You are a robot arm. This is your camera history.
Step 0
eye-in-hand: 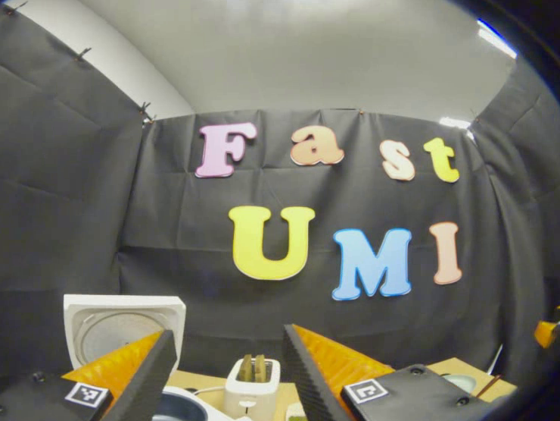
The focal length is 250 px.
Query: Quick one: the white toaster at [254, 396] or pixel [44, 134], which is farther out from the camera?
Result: pixel [44, 134]
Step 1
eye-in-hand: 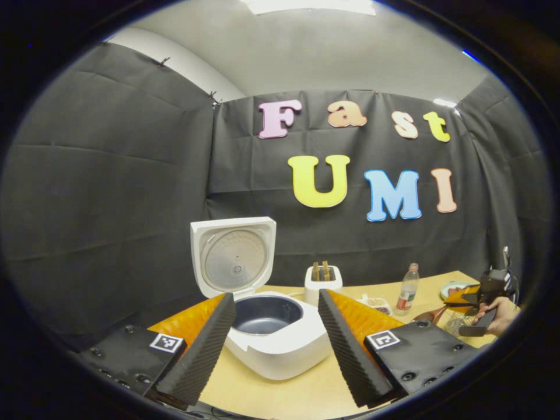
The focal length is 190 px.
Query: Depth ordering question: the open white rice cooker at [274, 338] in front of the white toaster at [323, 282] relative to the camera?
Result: yes
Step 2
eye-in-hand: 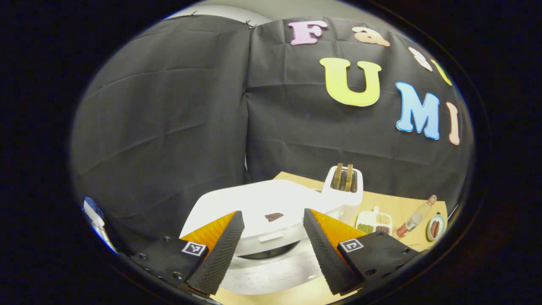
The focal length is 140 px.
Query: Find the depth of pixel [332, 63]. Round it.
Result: 0.52 meters
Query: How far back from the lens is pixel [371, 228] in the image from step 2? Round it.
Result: 0.33 meters
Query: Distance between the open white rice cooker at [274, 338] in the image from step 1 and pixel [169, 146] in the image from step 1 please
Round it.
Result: 1.07 meters
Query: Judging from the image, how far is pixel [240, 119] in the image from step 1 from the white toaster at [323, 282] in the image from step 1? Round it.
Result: 1.24 meters
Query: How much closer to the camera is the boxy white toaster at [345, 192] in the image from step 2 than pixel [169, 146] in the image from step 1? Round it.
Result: 0.48 meters
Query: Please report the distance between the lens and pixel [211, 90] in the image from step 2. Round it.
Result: 0.67 meters
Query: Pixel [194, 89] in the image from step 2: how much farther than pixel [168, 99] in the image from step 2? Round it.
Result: 0.10 meters
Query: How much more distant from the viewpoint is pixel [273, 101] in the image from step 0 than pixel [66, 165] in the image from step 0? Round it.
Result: 2.09 meters
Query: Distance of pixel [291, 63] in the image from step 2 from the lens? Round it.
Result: 0.64 meters
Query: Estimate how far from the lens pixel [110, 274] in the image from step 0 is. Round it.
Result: 0.85 meters
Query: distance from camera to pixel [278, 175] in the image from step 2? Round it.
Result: 0.83 meters
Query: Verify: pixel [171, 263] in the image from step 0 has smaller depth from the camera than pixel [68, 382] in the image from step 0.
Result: no
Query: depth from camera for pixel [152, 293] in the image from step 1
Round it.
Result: 0.65 meters
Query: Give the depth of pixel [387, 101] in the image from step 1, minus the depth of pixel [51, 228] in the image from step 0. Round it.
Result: 0.36 meters
